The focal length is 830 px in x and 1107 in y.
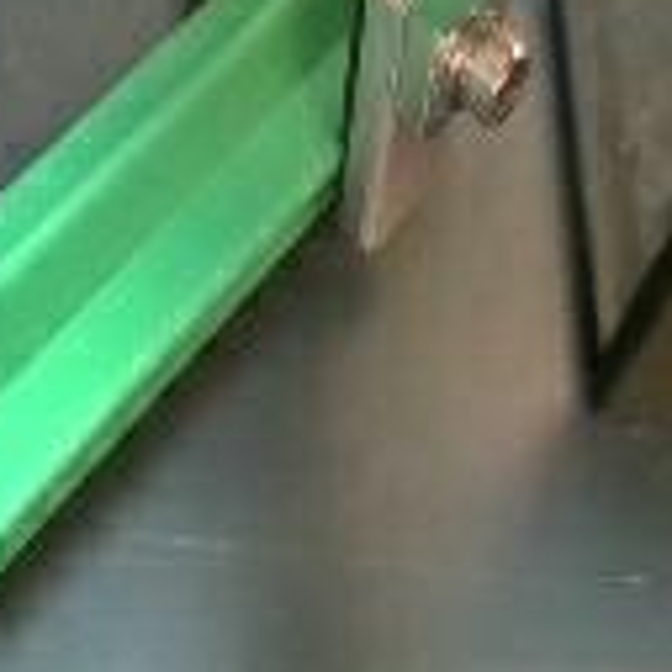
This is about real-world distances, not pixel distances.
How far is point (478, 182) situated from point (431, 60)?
5.2 centimetres

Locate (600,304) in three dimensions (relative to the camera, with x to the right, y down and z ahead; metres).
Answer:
(0.047, -0.004, 0.154)

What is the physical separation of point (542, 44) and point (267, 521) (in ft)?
0.335

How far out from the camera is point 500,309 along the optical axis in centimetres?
15.9

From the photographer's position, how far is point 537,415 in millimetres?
152

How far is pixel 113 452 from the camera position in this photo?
14.1 centimetres

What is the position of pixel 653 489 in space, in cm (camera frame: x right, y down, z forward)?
(5.4, 1.9, 14.9)

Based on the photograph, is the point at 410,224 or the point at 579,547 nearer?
the point at 579,547

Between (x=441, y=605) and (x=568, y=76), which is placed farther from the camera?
(x=568, y=76)

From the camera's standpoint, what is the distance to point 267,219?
0.145 metres

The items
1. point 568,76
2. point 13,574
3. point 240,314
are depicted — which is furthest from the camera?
point 568,76

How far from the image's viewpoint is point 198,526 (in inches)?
5.44

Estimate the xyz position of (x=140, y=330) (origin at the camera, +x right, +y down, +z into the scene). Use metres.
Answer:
(-0.033, -0.001, 0.135)

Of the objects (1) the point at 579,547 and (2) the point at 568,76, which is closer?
(1) the point at 579,547

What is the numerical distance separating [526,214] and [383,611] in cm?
6.7

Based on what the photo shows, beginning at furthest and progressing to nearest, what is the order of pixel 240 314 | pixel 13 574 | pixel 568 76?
pixel 568 76
pixel 240 314
pixel 13 574

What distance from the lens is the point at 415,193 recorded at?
0.511 ft

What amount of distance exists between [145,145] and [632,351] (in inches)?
3.24

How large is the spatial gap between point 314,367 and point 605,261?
2.18 inches

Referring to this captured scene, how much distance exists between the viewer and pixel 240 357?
150 millimetres

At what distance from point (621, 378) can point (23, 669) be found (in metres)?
0.103

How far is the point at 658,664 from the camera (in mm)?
138

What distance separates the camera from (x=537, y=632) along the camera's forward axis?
13.8 cm
